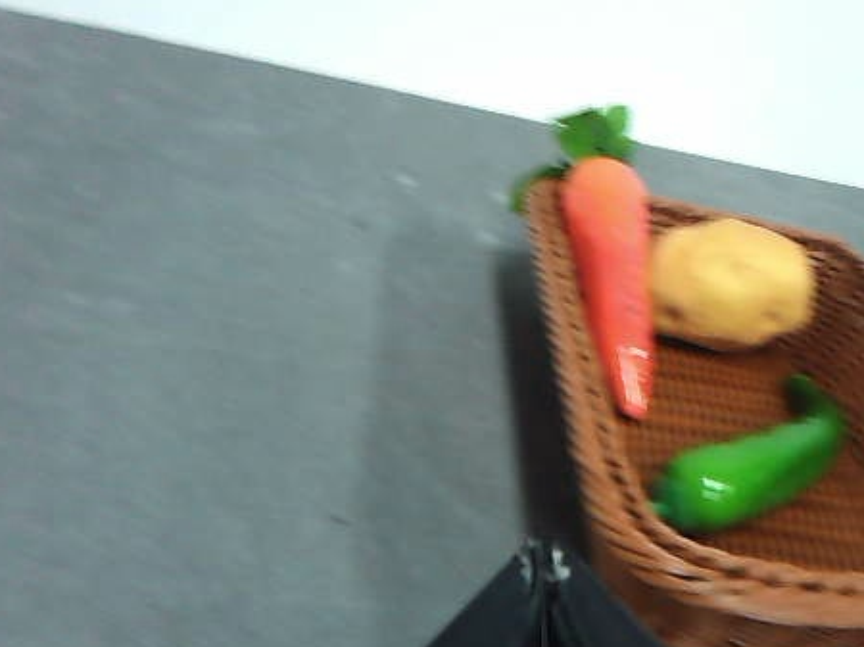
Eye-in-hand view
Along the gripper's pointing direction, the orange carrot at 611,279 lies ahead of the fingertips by 10.6 in.
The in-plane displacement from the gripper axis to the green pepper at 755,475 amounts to 3.0 in right and 2.6 in down.
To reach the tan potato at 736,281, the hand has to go right.
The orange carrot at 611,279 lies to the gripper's right.
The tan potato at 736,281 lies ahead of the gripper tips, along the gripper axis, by 11.4 in.
